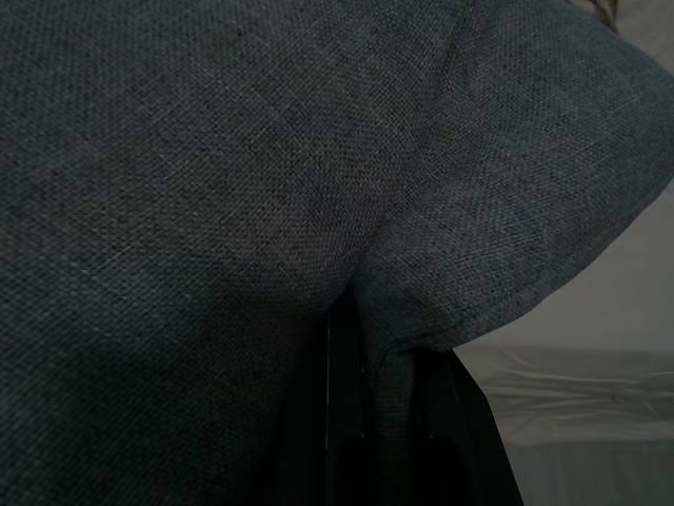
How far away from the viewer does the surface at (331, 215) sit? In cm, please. about 7.5 centimetres
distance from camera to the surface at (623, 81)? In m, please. about 0.092 metres
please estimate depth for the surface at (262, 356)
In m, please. about 0.072 metres
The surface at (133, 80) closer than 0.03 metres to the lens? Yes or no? no
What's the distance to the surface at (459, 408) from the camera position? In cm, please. about 6.6 centimetres
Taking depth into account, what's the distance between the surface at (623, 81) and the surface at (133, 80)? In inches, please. about 3.8 inches
